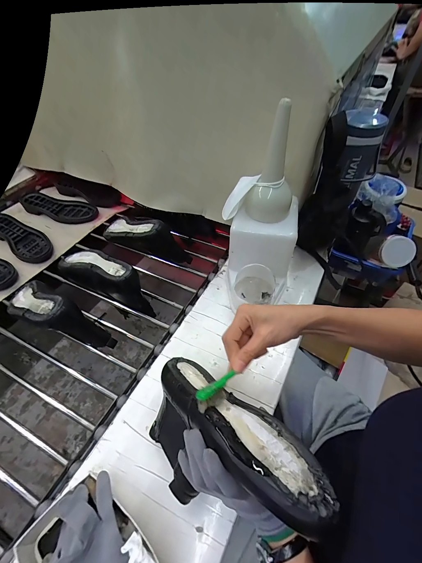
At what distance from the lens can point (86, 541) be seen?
0.947 ft

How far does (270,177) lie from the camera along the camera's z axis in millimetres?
600

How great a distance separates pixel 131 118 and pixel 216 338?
58.5cm

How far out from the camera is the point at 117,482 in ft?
1.231

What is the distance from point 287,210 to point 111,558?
0.582m

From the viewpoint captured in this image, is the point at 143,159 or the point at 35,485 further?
the point at 143,159

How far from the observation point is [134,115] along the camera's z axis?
634 mm

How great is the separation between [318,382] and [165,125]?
2.191 feet

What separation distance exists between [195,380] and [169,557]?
222 millimetres

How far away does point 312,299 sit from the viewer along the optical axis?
59.2cm

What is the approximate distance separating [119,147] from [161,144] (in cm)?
16.8

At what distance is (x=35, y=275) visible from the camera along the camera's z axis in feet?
2.296

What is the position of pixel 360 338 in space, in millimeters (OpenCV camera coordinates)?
(202, 77, 343)

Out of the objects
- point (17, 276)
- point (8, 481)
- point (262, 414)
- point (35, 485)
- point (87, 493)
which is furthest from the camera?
point (17, 276)

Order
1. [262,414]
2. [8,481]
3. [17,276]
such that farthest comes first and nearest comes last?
[17,276] > [8,481] > [262,414]

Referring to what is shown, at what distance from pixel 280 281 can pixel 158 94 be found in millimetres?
490

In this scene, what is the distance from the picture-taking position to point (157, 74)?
1.728ft

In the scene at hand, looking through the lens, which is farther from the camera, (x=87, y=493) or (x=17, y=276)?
(x=17, y=276)

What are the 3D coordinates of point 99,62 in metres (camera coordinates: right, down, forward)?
(-0.262, -0.516, 0.601)

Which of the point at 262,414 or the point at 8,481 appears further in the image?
the point at 8,481

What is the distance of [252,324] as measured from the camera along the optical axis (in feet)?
1.089

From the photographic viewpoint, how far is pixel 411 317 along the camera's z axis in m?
0.341

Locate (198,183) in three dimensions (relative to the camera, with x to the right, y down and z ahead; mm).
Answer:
(-35, -265, 689)
